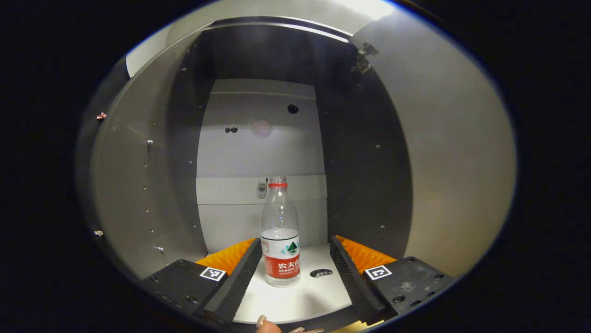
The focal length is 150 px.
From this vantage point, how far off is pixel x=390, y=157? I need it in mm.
approx. 199 mm
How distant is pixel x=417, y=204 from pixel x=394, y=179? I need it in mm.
approx. 62 mm
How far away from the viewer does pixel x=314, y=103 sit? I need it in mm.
approx. 449 mm
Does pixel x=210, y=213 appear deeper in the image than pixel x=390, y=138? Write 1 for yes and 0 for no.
1
